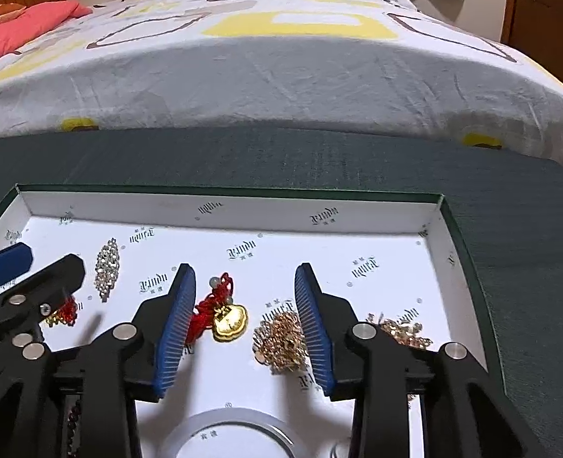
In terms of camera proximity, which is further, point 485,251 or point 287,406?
point 485,251

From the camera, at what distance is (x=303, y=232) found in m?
0.205

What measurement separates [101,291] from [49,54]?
0.602 metres

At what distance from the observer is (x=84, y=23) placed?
74.5 centimetres

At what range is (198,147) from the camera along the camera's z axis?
31.7 cm

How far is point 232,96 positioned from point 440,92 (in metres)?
0.253

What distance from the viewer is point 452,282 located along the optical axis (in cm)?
16.0

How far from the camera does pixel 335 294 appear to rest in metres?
0.175

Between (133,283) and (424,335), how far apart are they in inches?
6.85

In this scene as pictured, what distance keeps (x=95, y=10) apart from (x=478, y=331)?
6.141 ft

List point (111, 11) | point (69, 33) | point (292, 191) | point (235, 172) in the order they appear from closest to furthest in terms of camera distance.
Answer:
point (292, 191) < point (235, 172) < point (69, 33) < point (111, 11)

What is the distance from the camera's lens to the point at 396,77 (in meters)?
0.310

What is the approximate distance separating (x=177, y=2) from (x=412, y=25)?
2.428ft

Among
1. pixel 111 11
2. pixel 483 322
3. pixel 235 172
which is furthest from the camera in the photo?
pixel 111 11

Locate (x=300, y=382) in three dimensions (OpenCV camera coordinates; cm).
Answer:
(1.1, 7.6, 14.1)

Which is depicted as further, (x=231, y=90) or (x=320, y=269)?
(x=231, y=90)

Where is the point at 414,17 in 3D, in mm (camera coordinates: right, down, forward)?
(301, -433, 508)

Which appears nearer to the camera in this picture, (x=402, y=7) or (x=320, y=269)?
(x=320, y=269)

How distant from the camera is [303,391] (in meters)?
0.138

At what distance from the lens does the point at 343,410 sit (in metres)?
0.131

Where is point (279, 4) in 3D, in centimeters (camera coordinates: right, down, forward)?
(0.8, -45.5, 52.0)

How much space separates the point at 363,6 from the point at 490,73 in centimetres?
39.9

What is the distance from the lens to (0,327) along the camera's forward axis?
68 millimetres
